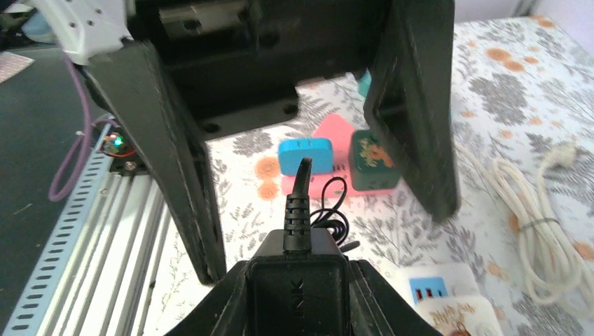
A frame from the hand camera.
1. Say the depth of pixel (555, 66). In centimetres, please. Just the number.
52.7
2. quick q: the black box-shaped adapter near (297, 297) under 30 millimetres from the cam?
no
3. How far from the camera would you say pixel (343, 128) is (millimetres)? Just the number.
410
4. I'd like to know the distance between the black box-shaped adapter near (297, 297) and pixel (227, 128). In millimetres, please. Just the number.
96
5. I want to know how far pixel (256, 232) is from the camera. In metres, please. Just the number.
0.383
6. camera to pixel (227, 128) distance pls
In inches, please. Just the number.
5.8
